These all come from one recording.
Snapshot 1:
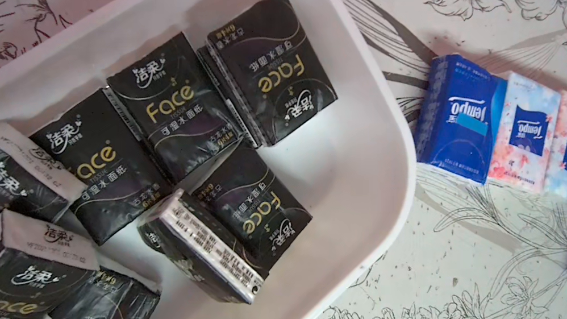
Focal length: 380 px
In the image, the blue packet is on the right.
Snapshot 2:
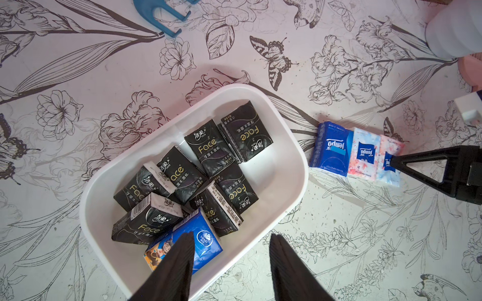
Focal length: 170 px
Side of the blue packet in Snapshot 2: right.
